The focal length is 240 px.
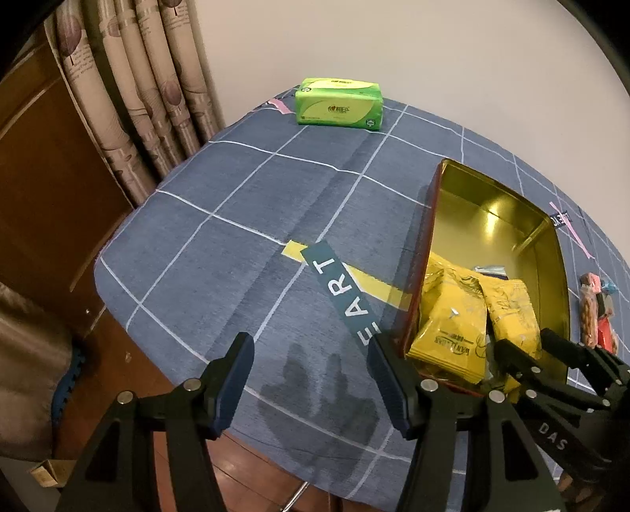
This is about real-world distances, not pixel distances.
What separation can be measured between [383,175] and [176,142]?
2.293ft

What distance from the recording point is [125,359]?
2.026 feet

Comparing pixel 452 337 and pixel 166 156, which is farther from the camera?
pixel 166 156

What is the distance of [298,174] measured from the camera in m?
0.28

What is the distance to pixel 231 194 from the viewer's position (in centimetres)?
27.1

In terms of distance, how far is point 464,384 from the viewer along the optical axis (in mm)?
134

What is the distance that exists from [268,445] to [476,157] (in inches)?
19.01

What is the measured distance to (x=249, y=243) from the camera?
9.06 inches

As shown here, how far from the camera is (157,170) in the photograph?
24.36 inches

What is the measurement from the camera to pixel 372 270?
21.3 cm

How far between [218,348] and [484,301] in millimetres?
220

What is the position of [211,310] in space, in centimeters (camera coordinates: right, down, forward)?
(-9.0, 4.7, 19.4)

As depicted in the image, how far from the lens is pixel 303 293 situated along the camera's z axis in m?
0.20

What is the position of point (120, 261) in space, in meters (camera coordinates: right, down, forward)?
(-0.232, 0.003, 0.222)

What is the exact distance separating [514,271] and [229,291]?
308 millimetres

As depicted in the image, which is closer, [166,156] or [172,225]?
[172,225]

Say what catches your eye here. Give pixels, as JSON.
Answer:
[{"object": "wooden cabinet", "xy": [34, 189]}]

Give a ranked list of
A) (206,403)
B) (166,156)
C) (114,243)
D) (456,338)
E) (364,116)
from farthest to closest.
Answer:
(166,156)
(364,116)
(114,243)
(456,338)
(206,403)
